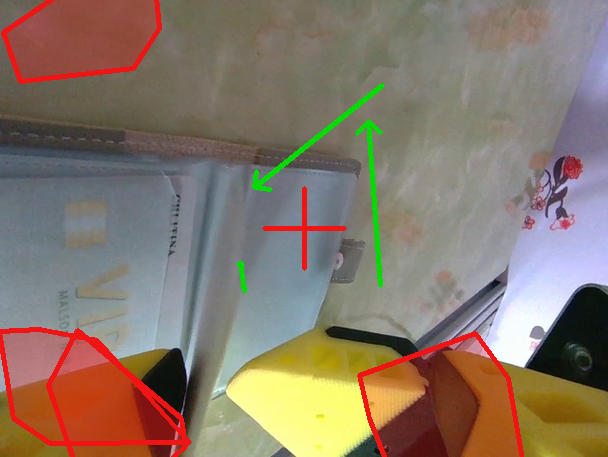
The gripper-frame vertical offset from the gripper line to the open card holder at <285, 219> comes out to 0.6cm up.
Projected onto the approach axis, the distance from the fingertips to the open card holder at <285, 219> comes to 5.7cm.
